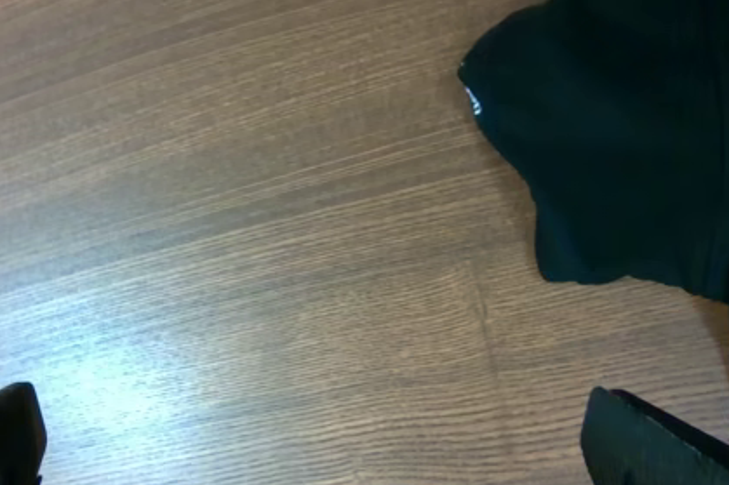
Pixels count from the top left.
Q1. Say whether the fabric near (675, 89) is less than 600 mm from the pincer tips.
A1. Yes.

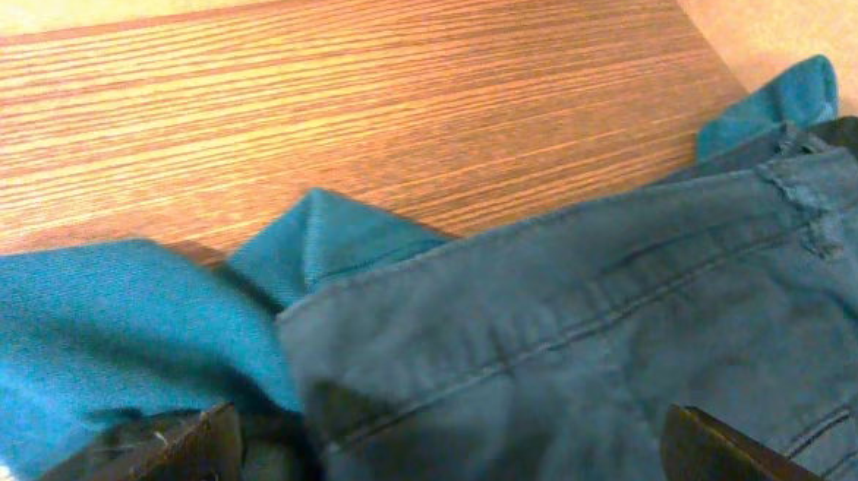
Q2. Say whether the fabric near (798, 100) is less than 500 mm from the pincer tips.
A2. Yes.

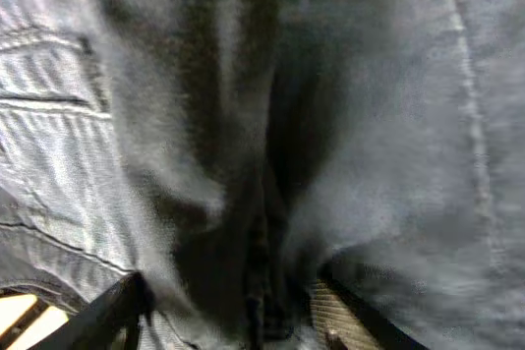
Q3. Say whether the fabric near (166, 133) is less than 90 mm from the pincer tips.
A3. Yes.

